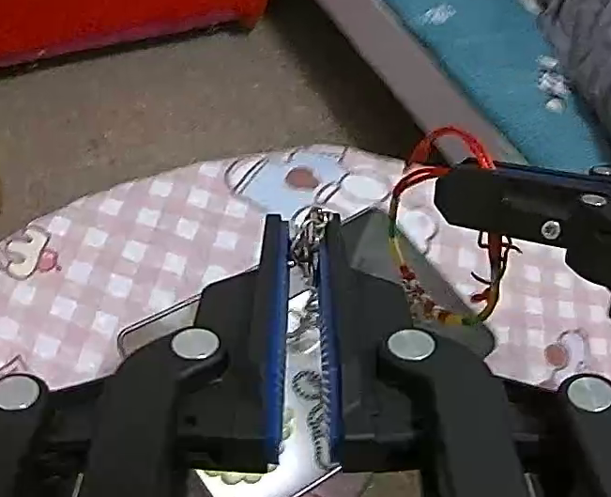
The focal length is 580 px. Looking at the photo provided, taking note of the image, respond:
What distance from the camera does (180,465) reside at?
2.89 inches

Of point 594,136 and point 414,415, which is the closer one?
point 414,415

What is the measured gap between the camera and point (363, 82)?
4.802 feet

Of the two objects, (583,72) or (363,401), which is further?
(583,72)

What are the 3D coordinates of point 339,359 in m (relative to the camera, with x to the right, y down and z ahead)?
(0.005, 0.017, 0.086)

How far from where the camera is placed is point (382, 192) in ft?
1.206

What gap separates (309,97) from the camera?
1.401 metres

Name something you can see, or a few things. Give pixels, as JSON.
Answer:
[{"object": "silver chain", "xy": [310, 231]}]

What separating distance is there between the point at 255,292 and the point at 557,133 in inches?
34.72

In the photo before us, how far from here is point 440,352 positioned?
0.273 feet

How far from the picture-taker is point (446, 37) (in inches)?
37.07

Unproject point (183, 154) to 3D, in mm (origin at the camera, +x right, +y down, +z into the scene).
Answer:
(-268, -201, 1243)

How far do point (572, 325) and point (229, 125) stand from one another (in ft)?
3.537

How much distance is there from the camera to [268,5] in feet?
5.098

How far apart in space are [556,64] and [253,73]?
756 mm

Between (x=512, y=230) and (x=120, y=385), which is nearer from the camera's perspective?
(x=120, y=385)

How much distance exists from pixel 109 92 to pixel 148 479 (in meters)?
1.360

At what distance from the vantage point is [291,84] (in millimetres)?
1413
